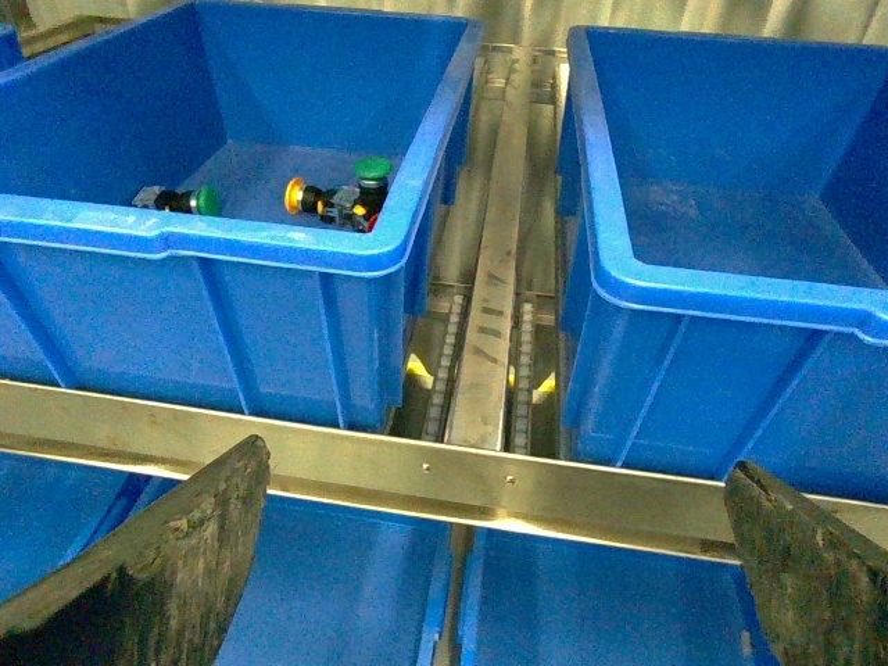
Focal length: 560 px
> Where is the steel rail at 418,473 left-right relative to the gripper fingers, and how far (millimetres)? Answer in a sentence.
Seen from the wrist camera, the steel rail at 418,473 is offset from the fingertips by 25 millimetres to the left.
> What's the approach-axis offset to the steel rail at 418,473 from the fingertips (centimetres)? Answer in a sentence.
Depth-wise, along the approach, the steel rail at 418,473 lies in front of the fingers by 18.7 centimetres.
